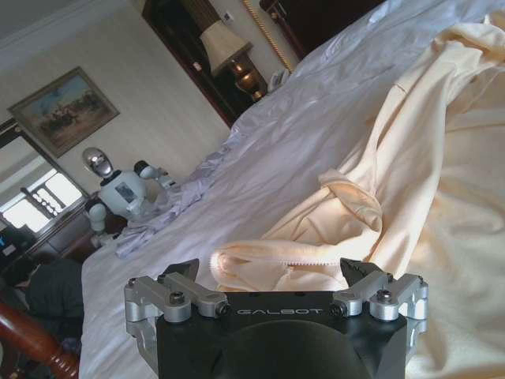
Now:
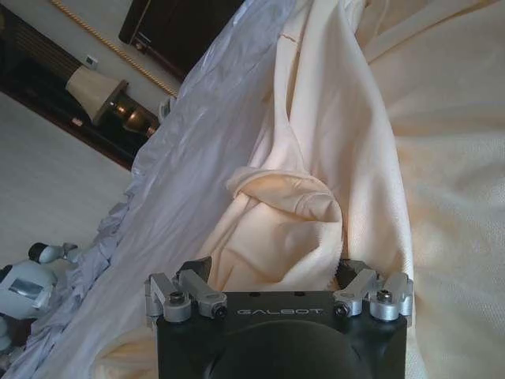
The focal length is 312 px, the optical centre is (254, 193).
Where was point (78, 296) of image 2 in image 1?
[173, 213]
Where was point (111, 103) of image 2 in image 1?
[233, 61]
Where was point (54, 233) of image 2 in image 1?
[150, 155]
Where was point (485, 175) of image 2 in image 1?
[470, 230]
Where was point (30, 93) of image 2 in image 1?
[169, 31]
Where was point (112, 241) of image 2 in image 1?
[208, 181]
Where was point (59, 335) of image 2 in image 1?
[151, 235]
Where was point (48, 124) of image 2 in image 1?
[174, 62]
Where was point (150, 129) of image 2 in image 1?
[257, 93]
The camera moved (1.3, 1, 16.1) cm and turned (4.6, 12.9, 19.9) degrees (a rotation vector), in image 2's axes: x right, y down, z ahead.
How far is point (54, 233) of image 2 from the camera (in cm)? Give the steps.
Same point in image 1: (150, 155)
Lens distortion: small
With the camera's turn undone = (150, 155) rotated by (-4.6, -12.9, -19.9) degrees = (62, 232)
Shift in x = 62 - 54 = 8 px, too small to triangulate
Depth ≈ 308.8 cm
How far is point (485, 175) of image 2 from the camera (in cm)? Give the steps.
Same point in image 1: (470, 230)
Lens distortion: small
With the camera's turn undone = (470, 230) rotated by (-4.6, -12.9, -19.9) degrees = (384, 193)
Shift in x = 384 - 485 = -101 px
Pixels from centre = 384 - 254 = 130 px
Depth = (focal length × move right - pixels from centre × move ahead) / shift = (312 × 1.3 - 130 × 16.1) / (-101) = (405.6 - 2093) / (-101) = -1687.4 / (-101) = 16.7 cm
